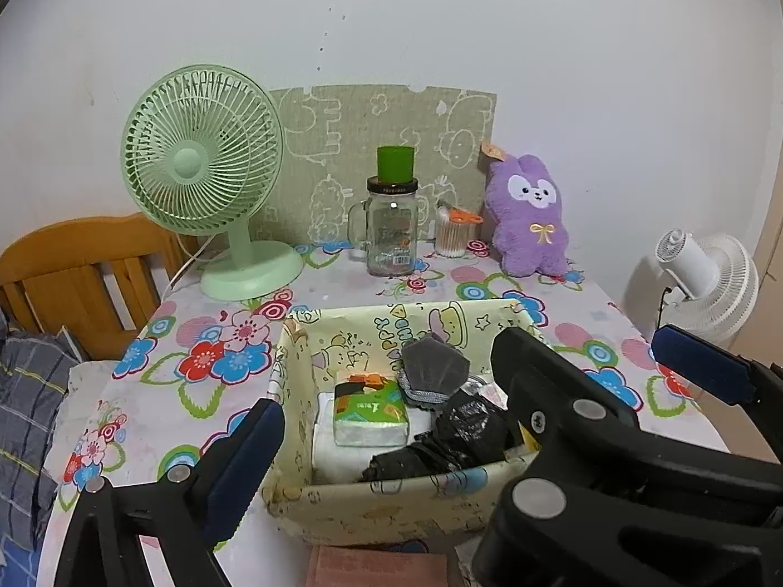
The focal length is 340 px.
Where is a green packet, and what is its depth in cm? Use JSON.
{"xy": [369, 418], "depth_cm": 22.8}
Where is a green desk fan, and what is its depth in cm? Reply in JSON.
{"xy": [202, 136], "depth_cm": 27.9}
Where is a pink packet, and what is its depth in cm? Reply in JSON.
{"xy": [341, 573], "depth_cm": 16.9}
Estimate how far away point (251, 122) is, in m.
0.300
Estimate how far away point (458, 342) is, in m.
0.291
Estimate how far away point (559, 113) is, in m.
0.531
